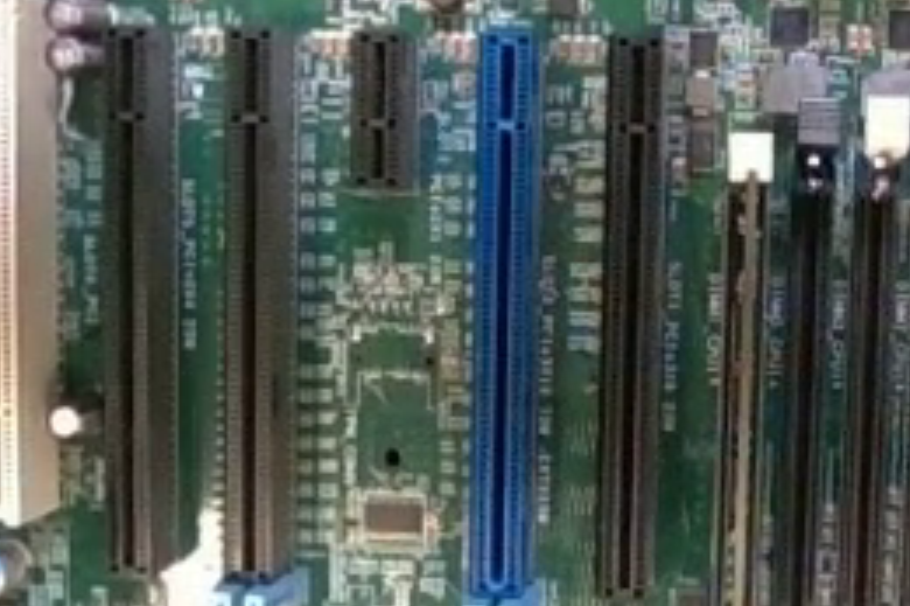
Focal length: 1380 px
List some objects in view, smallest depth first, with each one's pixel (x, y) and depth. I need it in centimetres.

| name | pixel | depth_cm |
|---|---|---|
| black expansion slot | [635, 71] | 21.6 |
| black expansion slot | [260, 117] | 21.8 |
| black expansion slot | [141, 317] | 21.9 |

